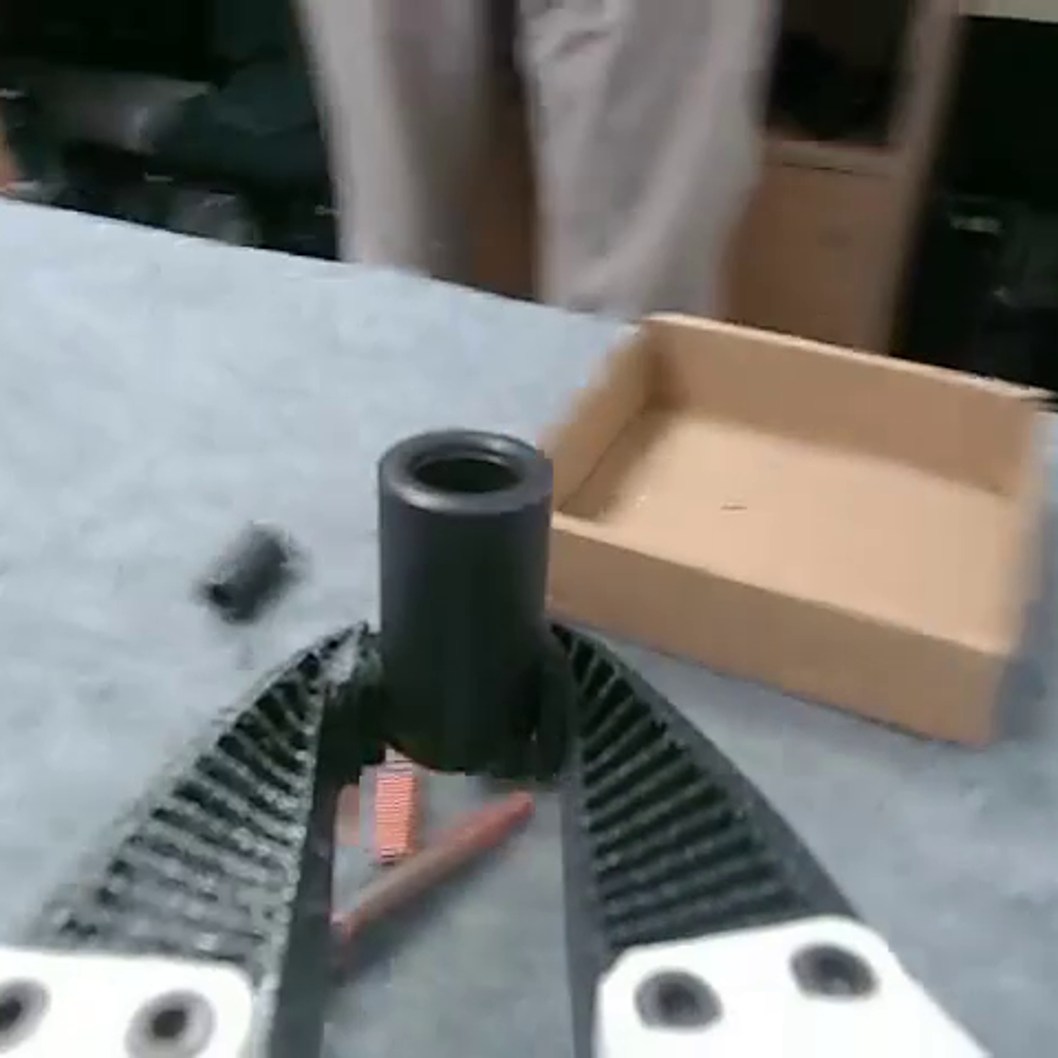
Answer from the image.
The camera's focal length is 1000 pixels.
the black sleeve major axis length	4cm
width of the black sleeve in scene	2cm
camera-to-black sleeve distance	11cm
